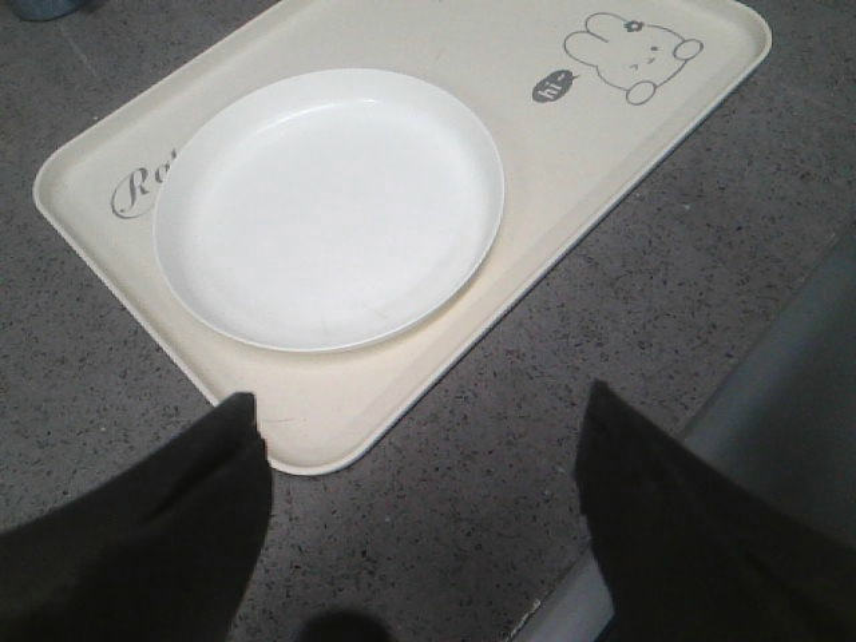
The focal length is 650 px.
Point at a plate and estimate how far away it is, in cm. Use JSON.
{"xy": [328, 210], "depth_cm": 36.4}
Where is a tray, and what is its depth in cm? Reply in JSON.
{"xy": [586, 90], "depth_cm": 39.2}
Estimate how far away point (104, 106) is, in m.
0.430
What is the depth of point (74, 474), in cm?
30.2
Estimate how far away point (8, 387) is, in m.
0.328
